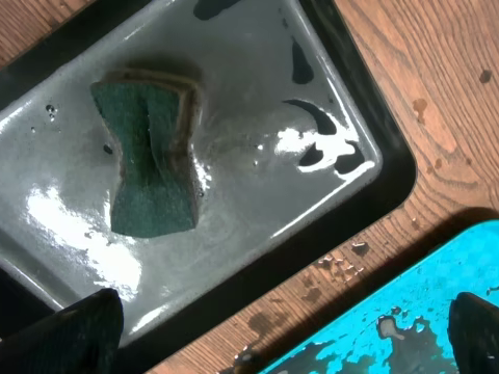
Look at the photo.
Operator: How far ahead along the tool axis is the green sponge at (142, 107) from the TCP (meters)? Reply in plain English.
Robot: Counting only the direction the gripper points, the green sponge at (142, 107) is ahead of the jaw tips by 0.108m.
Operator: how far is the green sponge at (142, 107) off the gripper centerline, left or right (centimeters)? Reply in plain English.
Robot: Measured left/right from the fingertips, the green sponge at (142, 107) sits 7.5cm to the left.
